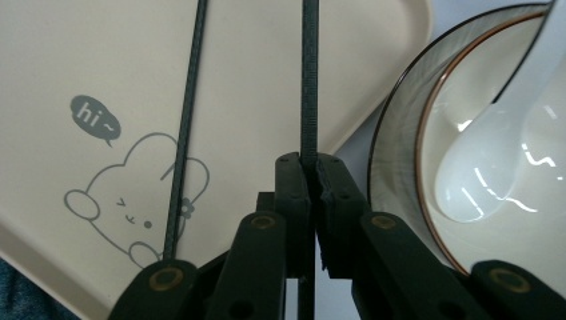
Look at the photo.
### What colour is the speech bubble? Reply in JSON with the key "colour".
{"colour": "grey"}

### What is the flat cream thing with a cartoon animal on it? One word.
Tray

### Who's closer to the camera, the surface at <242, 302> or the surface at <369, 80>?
surface at <242, 302>

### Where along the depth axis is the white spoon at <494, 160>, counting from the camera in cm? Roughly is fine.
15

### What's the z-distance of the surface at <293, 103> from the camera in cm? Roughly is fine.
17

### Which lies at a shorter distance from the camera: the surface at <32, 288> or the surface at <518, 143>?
surface at <518, 143>

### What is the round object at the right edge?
It is a bowl with a brown rim.

